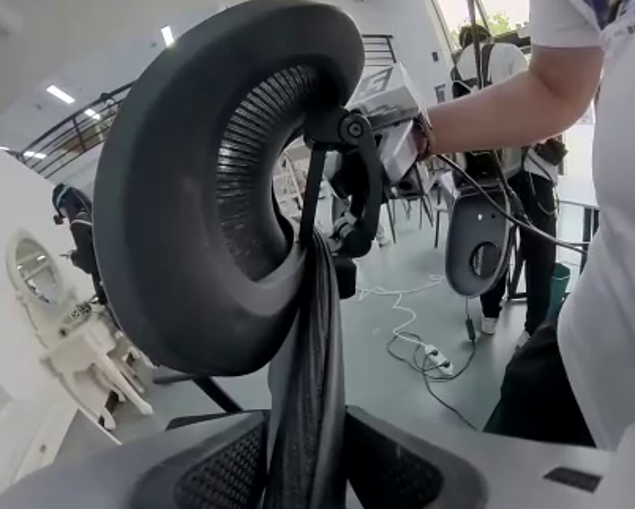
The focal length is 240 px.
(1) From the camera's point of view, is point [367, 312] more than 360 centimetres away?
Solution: No
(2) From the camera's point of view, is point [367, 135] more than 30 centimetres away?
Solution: No
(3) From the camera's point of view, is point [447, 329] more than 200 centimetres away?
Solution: No
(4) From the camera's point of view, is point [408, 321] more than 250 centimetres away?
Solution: No
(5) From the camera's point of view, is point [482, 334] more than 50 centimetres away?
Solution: Yes
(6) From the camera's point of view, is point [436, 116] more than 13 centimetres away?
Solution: Yes
